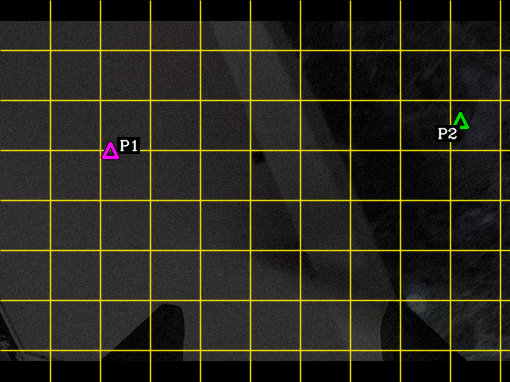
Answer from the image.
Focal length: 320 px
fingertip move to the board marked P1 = left 9.3 cm, up 2.3 cm, forward 8.2 cm
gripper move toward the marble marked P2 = right 6.5 cm, up 5.4 cm, forward 3.9 cm
